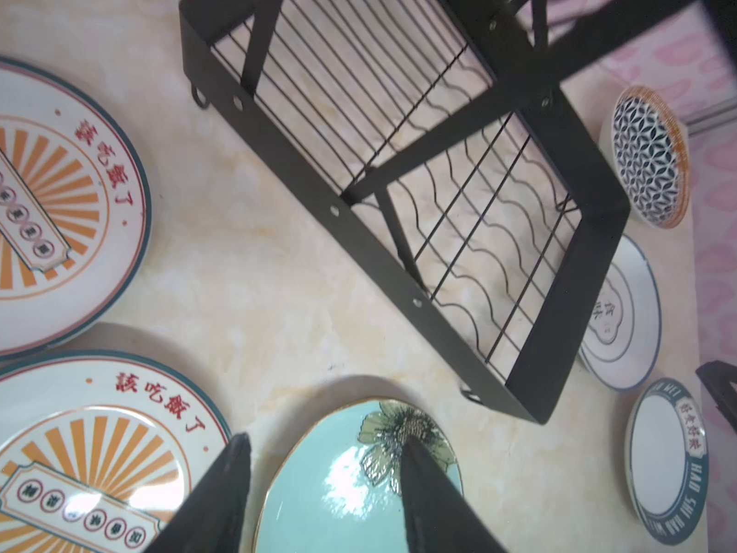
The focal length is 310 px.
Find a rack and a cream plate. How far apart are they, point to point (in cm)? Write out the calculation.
Rack: at (323, 73), depth ≈ 29.2 cm
Cream plate: at (22, 198), depth ≈ 20.3 cm
Offset across the image ≈ 23.8 cm
Depth offset = 29.2 − 20.3 = 8.9 cm
Distance = √(offset across the image² + depth offset²) = √(23.8² + 8.9²) = 25.4 cm
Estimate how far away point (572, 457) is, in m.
0.38
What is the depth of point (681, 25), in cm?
45.5
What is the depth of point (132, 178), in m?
0.22
